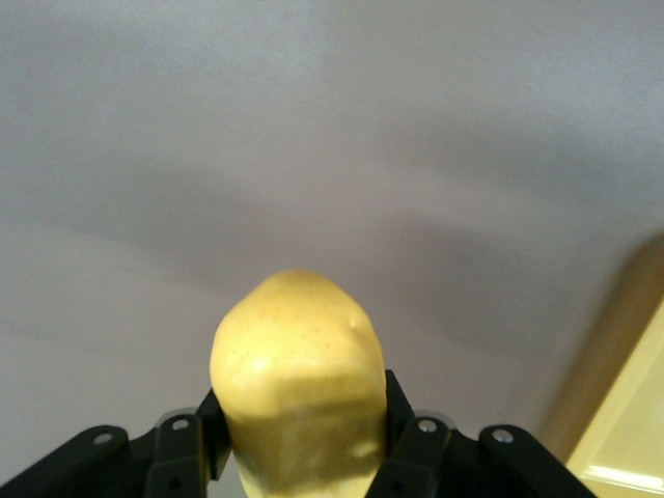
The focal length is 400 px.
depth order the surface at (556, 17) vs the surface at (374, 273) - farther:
surface at (374, 273)
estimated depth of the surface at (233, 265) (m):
0.299
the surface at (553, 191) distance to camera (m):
0.252
